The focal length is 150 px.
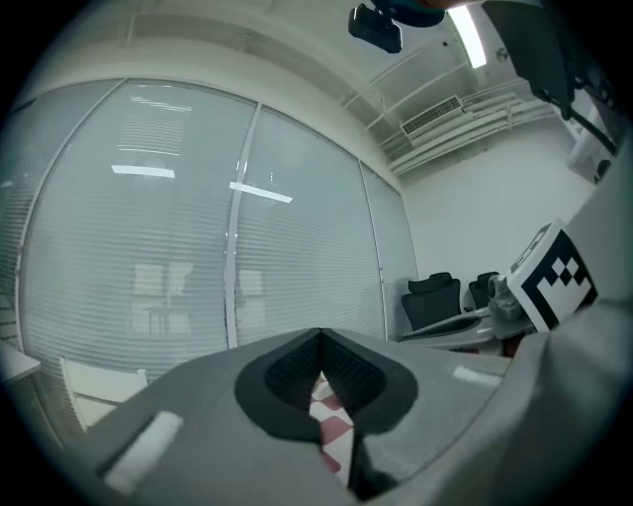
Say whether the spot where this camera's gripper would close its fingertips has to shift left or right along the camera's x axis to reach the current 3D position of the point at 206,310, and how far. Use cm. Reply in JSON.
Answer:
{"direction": "left", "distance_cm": 40.2}

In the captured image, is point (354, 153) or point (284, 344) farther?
point (354, 153)

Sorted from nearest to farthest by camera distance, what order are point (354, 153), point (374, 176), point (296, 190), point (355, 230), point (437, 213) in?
1. point (296, 190)
2. point (355, 230)
3. point (354, 153)
4. point (374, 176)
5. point (437, 213)

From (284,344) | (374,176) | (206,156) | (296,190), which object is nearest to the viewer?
(284,344)

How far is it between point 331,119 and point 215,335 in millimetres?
2064

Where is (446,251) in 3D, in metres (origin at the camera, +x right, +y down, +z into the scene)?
(1.733, -0.027, 1.657)

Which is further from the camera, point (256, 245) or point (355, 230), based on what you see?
point (355, 230)

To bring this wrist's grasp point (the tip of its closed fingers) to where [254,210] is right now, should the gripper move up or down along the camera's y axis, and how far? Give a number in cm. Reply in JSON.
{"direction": "up", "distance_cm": 25.1}

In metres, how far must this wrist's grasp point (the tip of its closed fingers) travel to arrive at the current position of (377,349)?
0.045

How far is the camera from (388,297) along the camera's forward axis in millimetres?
1176

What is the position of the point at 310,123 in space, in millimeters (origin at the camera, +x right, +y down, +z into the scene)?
(-70, -1135, 1052)

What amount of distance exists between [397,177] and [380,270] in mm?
1950

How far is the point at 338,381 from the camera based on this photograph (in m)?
0.081

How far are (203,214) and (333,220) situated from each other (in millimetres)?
713

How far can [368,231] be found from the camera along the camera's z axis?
1.182 metres

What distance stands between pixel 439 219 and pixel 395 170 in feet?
3.340

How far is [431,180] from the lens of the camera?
1.863 meters

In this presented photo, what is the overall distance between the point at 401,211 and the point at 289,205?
1768mm

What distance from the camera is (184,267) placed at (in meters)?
0.419

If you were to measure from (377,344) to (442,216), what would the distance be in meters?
2.454

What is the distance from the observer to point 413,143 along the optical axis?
1.594m

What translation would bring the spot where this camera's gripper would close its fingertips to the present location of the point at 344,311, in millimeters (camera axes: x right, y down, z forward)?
(148, 291, 730)

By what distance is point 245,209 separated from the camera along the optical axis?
1.991ft

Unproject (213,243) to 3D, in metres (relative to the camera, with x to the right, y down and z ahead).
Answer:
(-0.397, -0.038, 0.497)

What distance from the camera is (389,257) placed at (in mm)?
1335

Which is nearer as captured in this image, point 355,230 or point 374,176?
point 355,230

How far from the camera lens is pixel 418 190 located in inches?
78.97
